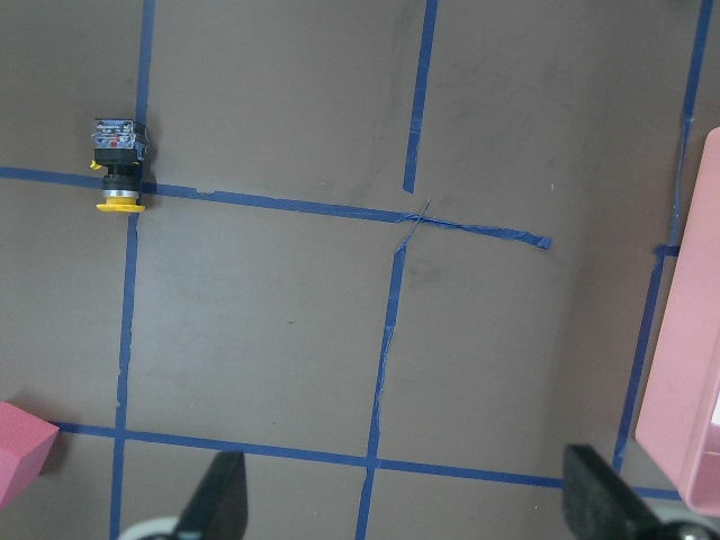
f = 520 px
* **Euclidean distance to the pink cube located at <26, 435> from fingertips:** 0.447 m
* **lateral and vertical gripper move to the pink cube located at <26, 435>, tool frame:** 0.316 m left / 0.121 m down
